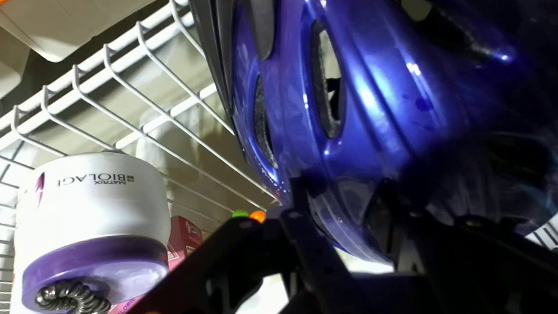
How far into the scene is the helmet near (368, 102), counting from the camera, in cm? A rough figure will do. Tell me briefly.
The range from the camera to the helmet near (368, 102) is 12 centimetres.

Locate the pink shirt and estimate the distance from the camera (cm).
I can't answer that: there isn't a pink shirt in the photo.

